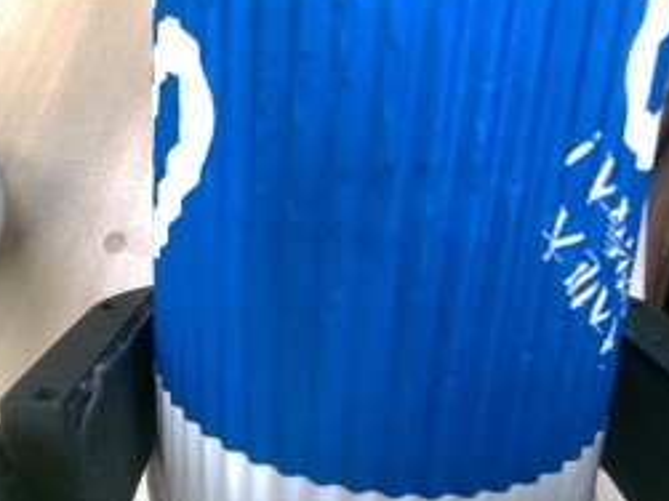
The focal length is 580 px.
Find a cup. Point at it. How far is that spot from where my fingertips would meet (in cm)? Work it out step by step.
Where the fingertips would meet: pixel (358, 323), depth ≈ 11.4 cm
Cup: pixel (382, 297), depth ≈ 5.4 cm
Forward = object depth - fingertip depth = 5.4 - 11.4 = -6.0 cm
Right of the fingertips ≈ -0.3 cm
Down from the fingertips ≈ -0.6 cm
Total distance = √(forward² + right² + down²) = √((-6.0)² + (-0.3)² + (-0.6)²) = 6.0 cm
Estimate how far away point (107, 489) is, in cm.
7.0
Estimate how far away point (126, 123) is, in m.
0.18
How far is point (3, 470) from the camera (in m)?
0.06
